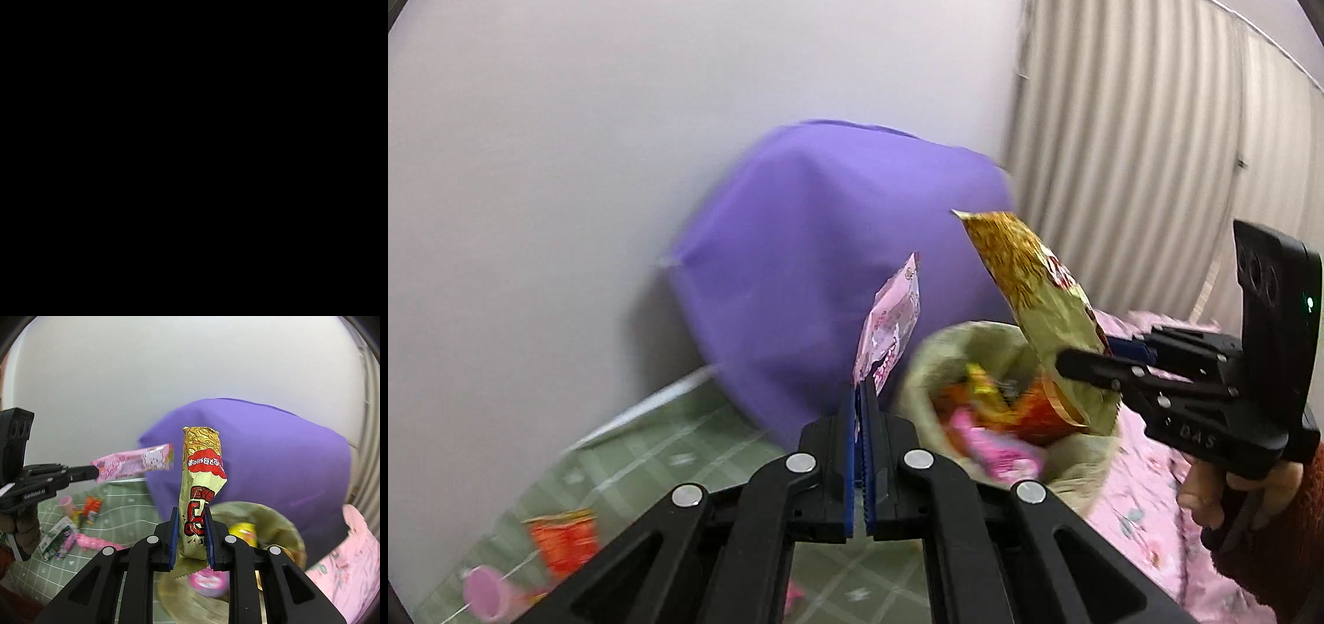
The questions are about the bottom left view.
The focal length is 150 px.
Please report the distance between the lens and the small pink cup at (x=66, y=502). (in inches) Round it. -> Approx. 13 in
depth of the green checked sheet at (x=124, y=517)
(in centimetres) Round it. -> Approx. 33 cm
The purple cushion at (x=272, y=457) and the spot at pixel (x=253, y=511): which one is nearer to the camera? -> The spot at pixel (x=253, y=511)
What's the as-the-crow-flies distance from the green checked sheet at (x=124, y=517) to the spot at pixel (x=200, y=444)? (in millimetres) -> Approx. 302 mm
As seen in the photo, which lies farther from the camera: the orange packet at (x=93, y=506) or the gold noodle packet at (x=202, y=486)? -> The orange packet
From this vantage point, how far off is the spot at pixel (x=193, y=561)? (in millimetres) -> Approx. 98 mm
